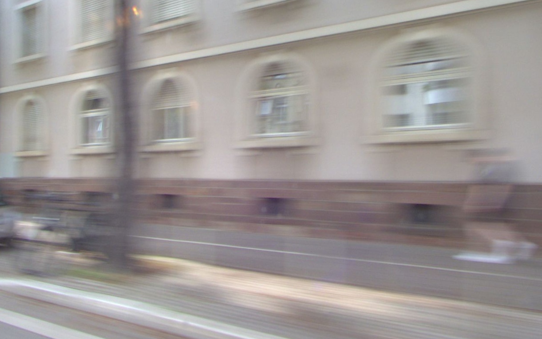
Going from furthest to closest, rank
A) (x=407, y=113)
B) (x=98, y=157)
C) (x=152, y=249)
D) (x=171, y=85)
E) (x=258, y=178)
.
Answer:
(x=98, y=157)
(x=171, y=85)
(x=258, y=178)
(x=407, y=113)
(x=152, y=249)

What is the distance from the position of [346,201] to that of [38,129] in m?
10.8

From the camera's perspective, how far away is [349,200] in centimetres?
864

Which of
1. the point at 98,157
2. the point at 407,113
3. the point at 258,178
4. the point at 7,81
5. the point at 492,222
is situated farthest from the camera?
the point at 7,81

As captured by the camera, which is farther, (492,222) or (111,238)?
(492,222)

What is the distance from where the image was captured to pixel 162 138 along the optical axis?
38.1 ft

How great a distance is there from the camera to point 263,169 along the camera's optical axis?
9.68 meters

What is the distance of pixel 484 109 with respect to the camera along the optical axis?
7549 mm

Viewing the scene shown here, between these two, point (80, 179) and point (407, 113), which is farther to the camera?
point (80, 179)

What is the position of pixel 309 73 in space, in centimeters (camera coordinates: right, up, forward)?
(80, 193, 912)

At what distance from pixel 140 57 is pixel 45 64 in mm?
9576

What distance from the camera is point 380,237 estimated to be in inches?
328

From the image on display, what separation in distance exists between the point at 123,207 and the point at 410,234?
5102mm

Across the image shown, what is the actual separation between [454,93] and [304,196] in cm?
339

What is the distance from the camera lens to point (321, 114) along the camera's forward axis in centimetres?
901

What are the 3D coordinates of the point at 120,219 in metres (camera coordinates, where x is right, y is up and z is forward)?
(-1.99, -0.64, 5.67)

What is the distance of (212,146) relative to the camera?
407 inches

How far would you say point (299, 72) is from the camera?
9.17m

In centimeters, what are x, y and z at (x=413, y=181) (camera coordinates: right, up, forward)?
(260, -21, 814)

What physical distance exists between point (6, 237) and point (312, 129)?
21.7 ft

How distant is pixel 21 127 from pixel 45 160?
66.7 inches

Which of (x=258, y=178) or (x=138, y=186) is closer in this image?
(x=138, y=186)

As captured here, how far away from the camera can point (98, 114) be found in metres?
12.7
